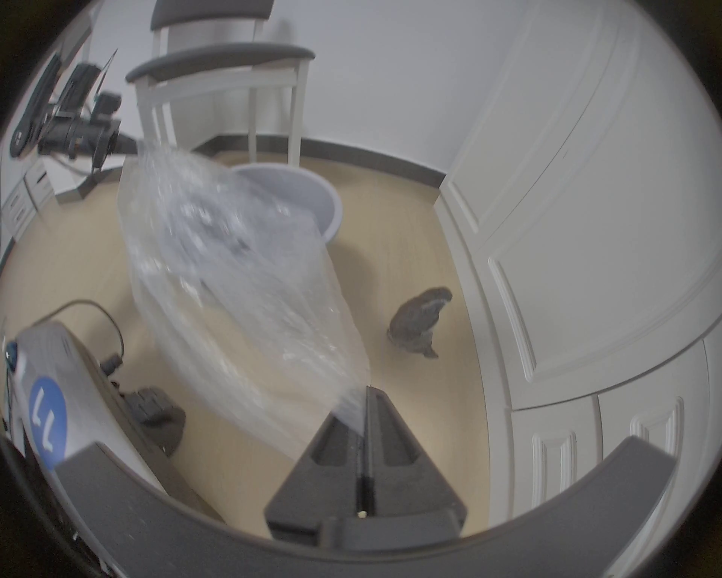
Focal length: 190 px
Work out how far the point at 436,393 is from the camera's viewpoint. Measure in inches. Roughly is fine. Digits only. 14
Which of the point at 456,402 or the point at 416,311 is the shorter distance from the camera? point at 416,311
whats closer to the camera the point at 308,157 or the point at 439,132 point at 439,132
